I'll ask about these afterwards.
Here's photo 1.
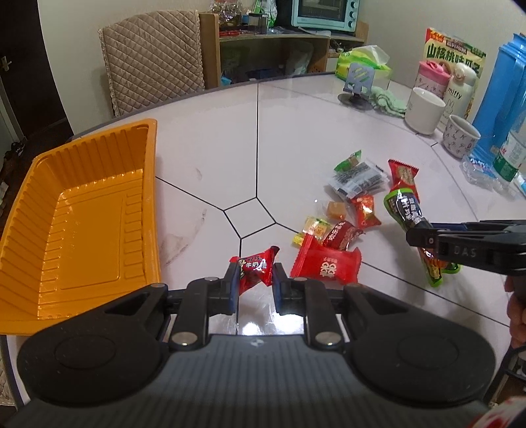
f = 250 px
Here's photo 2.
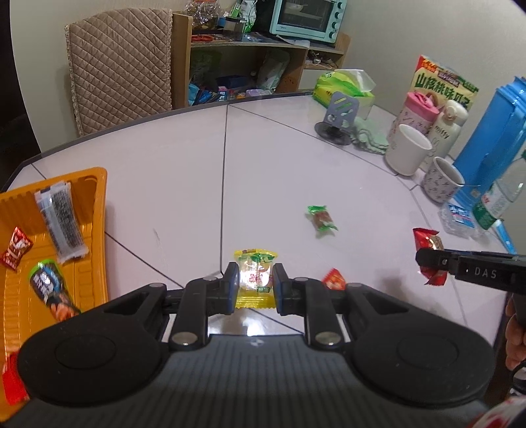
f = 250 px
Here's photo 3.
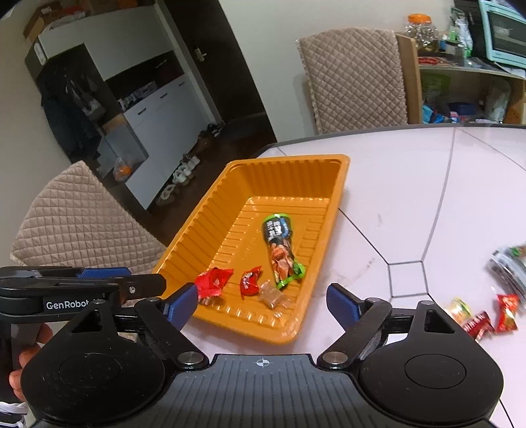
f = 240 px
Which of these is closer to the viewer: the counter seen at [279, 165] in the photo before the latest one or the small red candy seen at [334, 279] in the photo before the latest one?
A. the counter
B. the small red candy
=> B
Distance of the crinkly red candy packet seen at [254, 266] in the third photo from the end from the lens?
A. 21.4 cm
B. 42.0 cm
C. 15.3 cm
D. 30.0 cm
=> C
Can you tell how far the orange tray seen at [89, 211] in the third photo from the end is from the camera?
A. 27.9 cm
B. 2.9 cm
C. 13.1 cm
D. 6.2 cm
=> A
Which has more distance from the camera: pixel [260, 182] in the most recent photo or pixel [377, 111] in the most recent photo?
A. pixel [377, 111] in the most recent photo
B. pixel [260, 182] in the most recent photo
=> A
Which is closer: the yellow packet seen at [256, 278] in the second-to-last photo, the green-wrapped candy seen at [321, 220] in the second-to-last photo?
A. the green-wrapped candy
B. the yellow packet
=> B
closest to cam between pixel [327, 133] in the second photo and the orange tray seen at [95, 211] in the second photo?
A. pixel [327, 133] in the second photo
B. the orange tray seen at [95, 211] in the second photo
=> B
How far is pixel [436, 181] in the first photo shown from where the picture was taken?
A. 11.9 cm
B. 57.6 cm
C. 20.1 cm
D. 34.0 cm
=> D
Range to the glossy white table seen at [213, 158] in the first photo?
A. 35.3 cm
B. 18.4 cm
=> A
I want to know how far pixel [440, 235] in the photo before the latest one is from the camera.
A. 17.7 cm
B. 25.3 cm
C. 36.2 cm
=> C
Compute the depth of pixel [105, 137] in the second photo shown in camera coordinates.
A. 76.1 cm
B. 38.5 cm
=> B
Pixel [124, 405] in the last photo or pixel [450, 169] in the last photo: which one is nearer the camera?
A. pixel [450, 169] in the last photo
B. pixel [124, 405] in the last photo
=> B
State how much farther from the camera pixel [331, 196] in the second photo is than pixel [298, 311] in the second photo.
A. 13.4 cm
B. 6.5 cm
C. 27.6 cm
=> C
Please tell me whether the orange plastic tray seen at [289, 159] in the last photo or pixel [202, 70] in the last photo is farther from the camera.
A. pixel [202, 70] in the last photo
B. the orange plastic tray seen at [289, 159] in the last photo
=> A
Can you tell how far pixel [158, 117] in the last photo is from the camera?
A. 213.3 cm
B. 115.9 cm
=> A
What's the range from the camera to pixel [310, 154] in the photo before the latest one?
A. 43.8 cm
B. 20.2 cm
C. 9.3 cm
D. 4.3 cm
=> A
